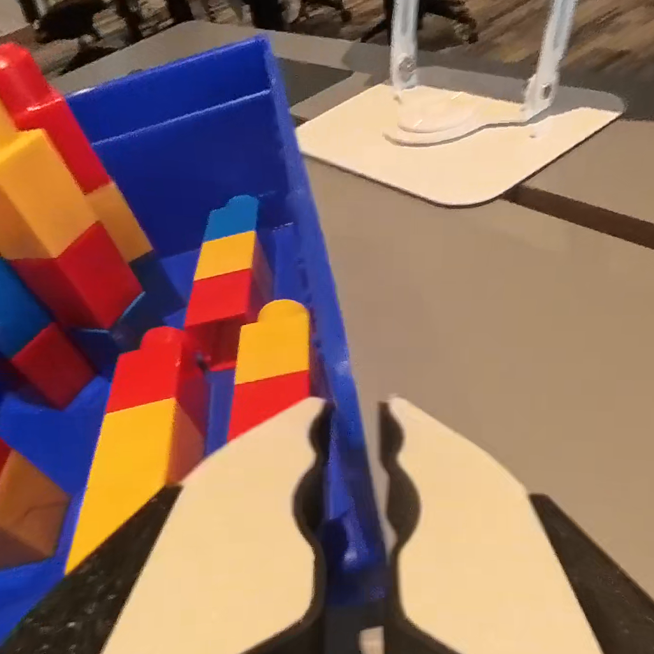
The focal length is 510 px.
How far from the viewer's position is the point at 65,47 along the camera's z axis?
15.309ft

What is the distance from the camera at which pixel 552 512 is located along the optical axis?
8.1cm

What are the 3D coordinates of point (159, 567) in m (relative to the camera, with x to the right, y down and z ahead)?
(-0.025, 0.037, 0.072)

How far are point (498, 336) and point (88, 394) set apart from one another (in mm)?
210

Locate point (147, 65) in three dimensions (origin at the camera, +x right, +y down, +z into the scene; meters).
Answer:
(-0.245, -0.338, 0.823)

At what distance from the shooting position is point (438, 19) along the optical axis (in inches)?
142.45

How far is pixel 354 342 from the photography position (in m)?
0.268

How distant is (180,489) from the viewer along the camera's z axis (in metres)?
0.088

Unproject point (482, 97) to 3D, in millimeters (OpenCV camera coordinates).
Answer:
(122, -167, 441)

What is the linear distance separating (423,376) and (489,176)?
0.175m

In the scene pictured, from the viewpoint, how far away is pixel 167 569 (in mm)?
71

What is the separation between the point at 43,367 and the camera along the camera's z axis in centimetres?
25.7

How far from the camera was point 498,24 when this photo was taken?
3.319m

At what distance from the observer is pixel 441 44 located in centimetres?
330.2
